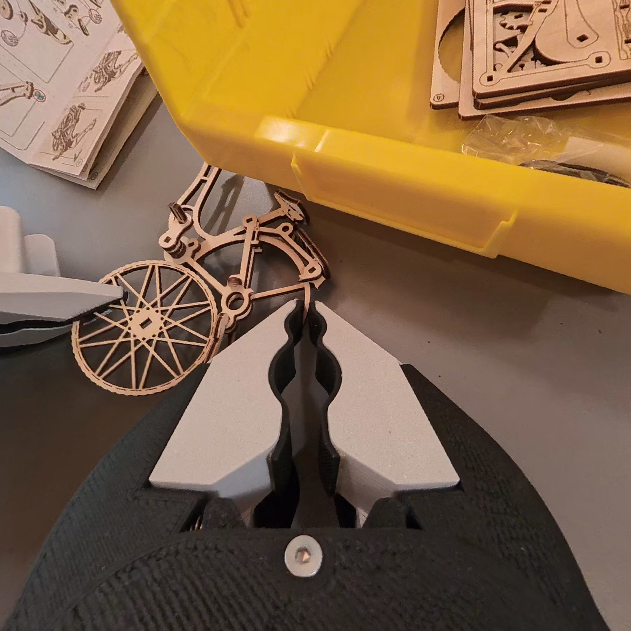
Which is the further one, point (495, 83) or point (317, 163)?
point (495, 83)

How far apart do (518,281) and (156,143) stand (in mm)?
237

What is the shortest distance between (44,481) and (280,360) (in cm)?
17.0

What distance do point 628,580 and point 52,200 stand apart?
365mm

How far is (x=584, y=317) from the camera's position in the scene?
0.415ft

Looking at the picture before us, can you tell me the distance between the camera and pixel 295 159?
124 mm

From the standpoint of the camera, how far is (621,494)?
107mm

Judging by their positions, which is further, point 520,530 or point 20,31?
point 20,31

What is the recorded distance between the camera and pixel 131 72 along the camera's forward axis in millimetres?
228

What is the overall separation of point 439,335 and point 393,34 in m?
0.18

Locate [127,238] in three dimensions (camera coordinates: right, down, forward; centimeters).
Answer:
(-12.1, -4.8, 20.6)

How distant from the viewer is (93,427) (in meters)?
0.17

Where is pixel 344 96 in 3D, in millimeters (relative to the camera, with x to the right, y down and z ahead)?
(16, -122, 190)

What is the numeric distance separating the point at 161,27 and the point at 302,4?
0.09 m

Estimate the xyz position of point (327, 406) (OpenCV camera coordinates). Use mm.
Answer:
(3, 24, 81)

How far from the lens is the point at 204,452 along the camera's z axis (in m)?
0.07

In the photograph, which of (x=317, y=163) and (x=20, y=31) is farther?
(x=20, y=31)

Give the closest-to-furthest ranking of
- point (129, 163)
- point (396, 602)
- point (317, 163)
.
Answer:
point (396, 602)
point (317, 163)
point (129, 163)

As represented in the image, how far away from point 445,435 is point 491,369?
6.8 centimetres

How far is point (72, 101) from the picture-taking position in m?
0.25

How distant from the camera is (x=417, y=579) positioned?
0.05 meters

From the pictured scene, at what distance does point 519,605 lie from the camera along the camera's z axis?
0.142 ft

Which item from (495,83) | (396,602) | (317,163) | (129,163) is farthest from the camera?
(129,163)
